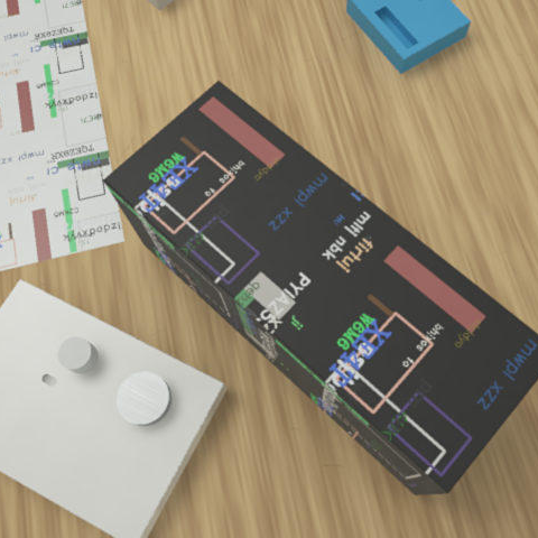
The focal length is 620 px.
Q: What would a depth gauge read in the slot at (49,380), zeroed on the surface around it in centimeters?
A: 0.4
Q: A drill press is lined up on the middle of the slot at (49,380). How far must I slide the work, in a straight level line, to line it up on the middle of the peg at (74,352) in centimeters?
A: 2.2
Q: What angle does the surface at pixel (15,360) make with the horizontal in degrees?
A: 0
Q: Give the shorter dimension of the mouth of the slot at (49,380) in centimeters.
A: 0.5
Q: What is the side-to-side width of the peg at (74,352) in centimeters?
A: 1.9
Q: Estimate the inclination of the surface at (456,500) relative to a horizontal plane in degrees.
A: 0
